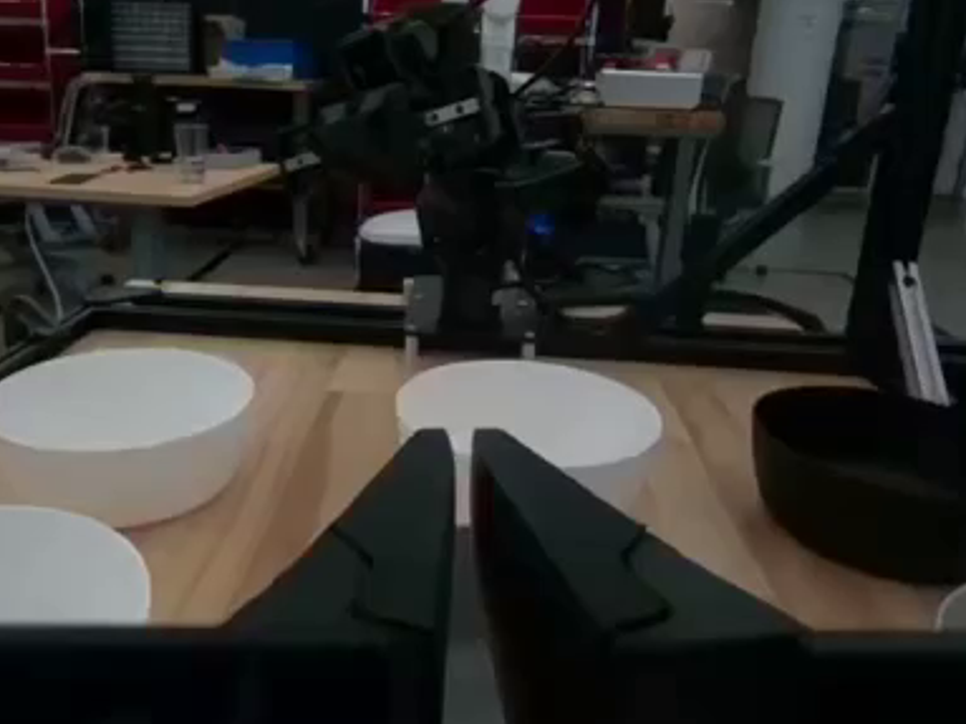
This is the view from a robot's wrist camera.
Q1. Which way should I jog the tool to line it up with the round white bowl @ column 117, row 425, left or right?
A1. Left.

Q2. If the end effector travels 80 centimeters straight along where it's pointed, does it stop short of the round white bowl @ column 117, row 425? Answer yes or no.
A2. No.

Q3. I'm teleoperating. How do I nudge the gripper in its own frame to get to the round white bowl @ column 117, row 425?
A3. Left 18.9 centimeters; down 17.4 centimeters; forward 36.5 centimeters.

